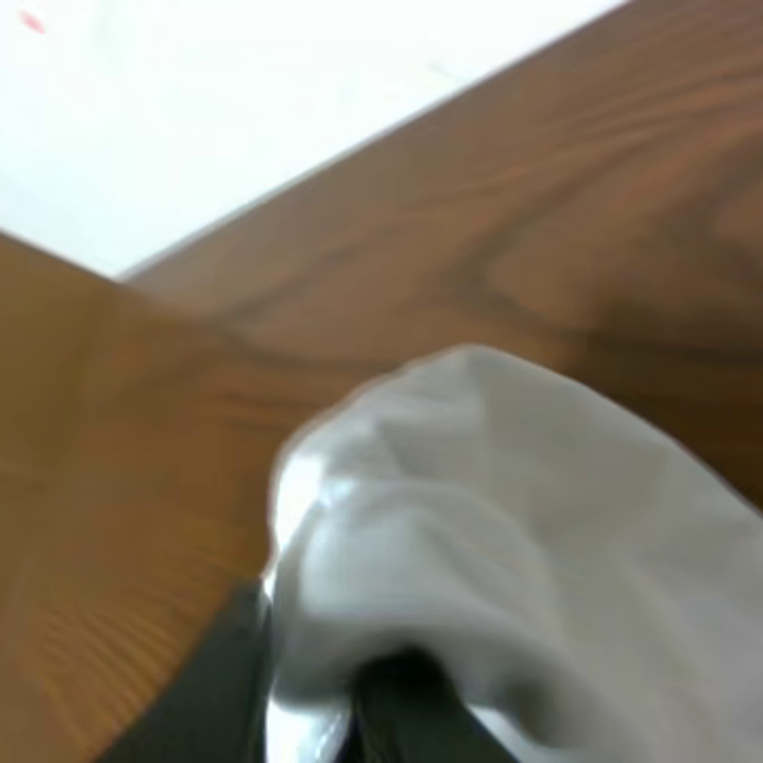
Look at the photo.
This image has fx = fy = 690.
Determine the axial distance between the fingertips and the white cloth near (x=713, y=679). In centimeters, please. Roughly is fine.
3 cm

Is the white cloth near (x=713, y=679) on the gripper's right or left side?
Right

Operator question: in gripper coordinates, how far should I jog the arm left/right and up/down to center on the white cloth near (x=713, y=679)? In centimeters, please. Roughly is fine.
Right by 8 cm, down by 4 cm

